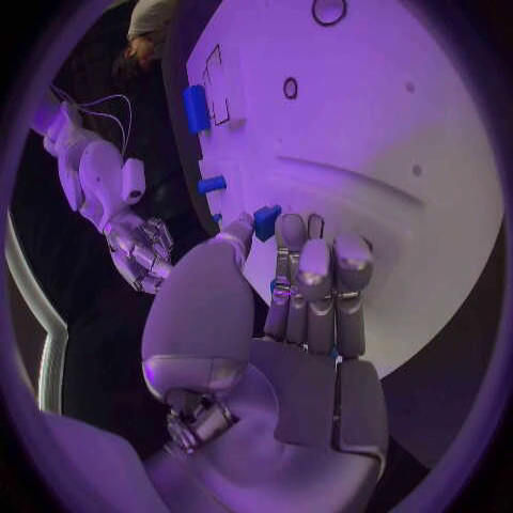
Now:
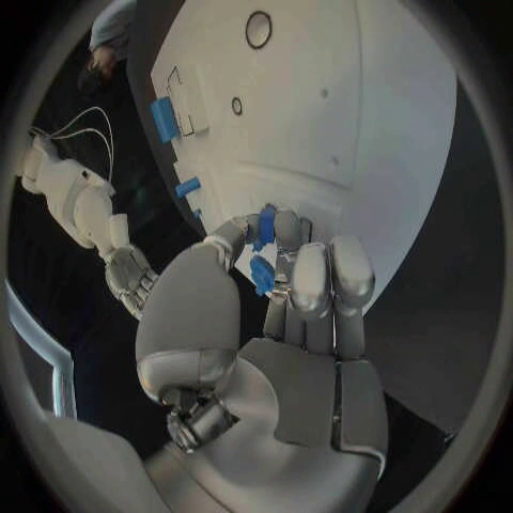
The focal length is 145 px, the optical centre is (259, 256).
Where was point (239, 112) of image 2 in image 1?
[293, 96]
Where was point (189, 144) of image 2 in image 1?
[220, 138]
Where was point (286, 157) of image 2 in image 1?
[348, 157]
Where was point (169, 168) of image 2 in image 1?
[193, 165]
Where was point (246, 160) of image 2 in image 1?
[290, 157]
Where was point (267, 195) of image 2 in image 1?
[310, 201]
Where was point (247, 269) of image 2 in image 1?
[264, 290]
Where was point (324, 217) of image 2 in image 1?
[384, 240]
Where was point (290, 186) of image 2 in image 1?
[346, 194]
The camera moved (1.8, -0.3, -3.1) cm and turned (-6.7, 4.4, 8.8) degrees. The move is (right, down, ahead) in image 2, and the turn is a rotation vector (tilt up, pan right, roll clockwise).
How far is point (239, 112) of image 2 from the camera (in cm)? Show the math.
Same point in image 1: (293, 96)
Lens distortion: too large to triangulate
Depth ≈ 9.9 cm
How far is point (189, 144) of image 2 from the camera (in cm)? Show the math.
Same point in image 1: (220, 138)
Lens distortion: too large to triangulate
Depth ≈ 19.2 cm
